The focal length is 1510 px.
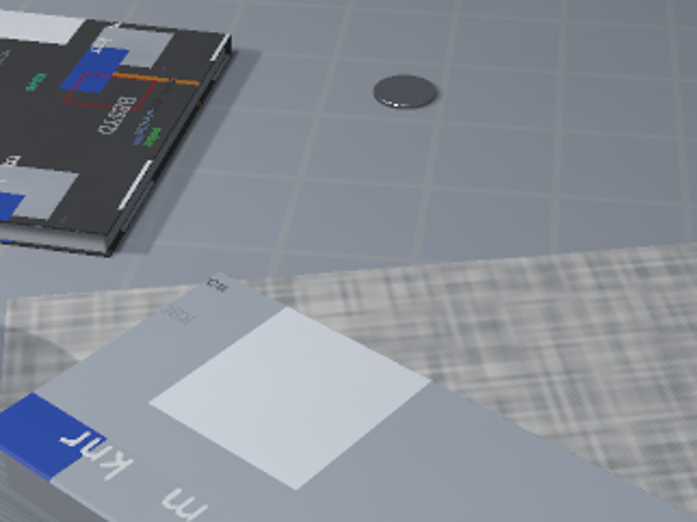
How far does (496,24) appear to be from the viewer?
644 millimetres

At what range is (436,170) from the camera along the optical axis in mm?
550

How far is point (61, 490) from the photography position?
14.11 inches

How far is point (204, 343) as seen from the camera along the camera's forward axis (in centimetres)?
40.2

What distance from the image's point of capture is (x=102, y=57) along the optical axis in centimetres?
59.9
